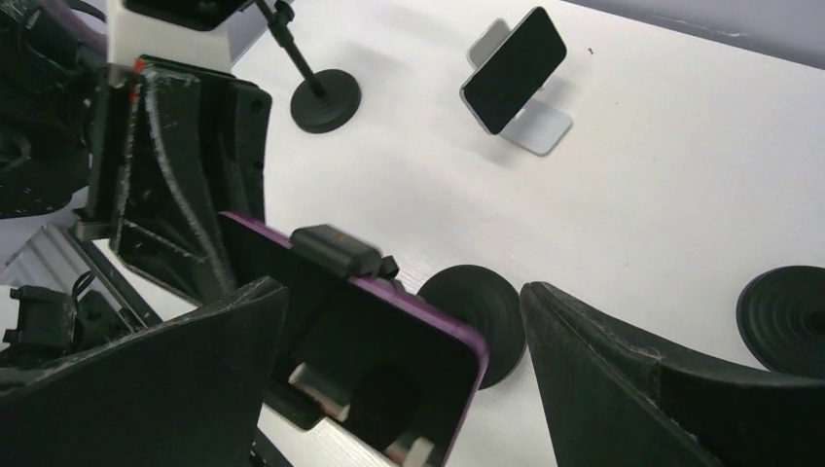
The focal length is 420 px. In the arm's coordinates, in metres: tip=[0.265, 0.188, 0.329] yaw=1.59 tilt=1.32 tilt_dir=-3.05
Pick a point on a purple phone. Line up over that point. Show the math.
Purple phone: at (379, 369)
Going straight down, the gripper lands at: (413, 295)
Gap right in the image ≈ -0.017 m
Gap up in the image ≈ -0.026 m
Image right, in the arm's axes = (cos(yaw), sin(yaw)) = (cos(1.59), sin(1.59)) = (-0.019, 1.000)
Image up, in the arm's axes = (-sin(yaw), cos(yaw)) = (-1.000, -0.019)
Move = gap right × image right + gap up × image up = -0.017 × (-0.019, 1.000) + (-0.026) × (-1.000, -0.019) = (0.026, -0.017) m
Goal = tip + move = (0.265, 0.188) + (0.026, -0.017) = (0.291, 0.171) m
Length of the move = √(0.026² + (-0.017)²) = 0.031 m
Already lined up (within 0.02 m)? 0.031 ≥ 0.02, so no
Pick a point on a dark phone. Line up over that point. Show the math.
Dark phone: at (499, 88)
Going straight down, the gripper lands at: (413, 295)
Gap right in the image ≈ 0.044 m
Gap up in the image ≈ 0.294 m
Image right, in the arm's axes = (cos(yaw), sin(yaw)) = (cos(1.59), sin(1.59)) = (-0.019, 1.000)
Image up, in the arm's axes = (-sin(yaw), cos(yaw)) = (-1.000, -0.019)
Move = gap right × image right + gap up × image up = 0.044 × (-0.019, 1.000) + 0.294 × (-1.000, -0.019) = (-0.295, 0.038) m
Goal = tip + move = (0.265, 0.188) + (-0.295, 0.038) = (-0.030, 0.226) m
Length of the move = √((-0.295)² + 0.038²) = 0.297 m
Already lined up (within 0.02 m)? 0.297 ≥ 0.02, so no
